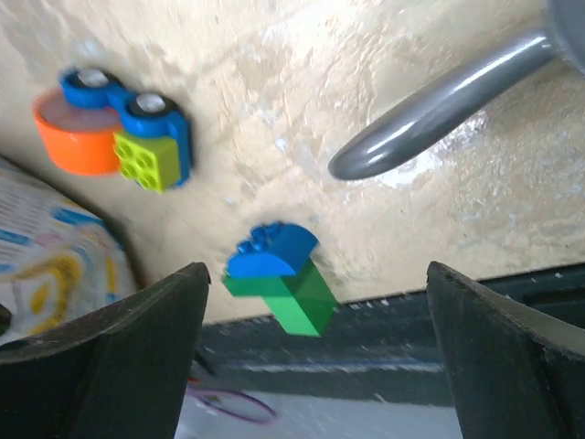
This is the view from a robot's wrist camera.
What is the maximum extent of the handle? Estimated 0.083 m.
Tell me if the handle would slide into a 0.04 m opening without touching the sides. Yes.
